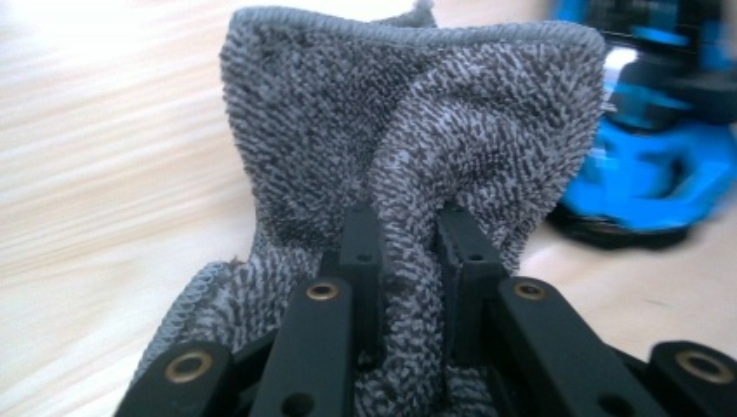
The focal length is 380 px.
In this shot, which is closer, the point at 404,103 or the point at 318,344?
the point at 318,344

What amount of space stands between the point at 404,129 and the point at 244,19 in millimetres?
42

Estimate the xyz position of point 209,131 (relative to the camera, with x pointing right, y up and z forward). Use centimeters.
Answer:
(-6.3, 3.1, 14.8)

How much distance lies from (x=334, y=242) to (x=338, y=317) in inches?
1.38

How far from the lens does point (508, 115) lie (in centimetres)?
8.8

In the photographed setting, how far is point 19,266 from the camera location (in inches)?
4.88

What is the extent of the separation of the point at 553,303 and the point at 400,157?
0.146 ft

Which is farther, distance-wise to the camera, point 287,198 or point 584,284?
point 584,284

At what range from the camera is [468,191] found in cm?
9.4

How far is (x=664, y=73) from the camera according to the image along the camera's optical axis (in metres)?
0.12

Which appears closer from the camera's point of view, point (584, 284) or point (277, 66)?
point (277, 66)

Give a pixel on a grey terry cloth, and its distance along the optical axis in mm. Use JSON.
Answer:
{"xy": [409, 131], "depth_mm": 89}

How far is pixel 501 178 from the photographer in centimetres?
9.3

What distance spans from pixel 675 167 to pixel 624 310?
0.05 meters

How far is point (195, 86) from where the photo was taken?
0.16 metres

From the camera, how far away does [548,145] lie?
0.293 feet

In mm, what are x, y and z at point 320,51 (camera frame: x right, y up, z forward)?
(-11, 36, 86)

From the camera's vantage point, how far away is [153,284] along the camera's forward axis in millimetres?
122
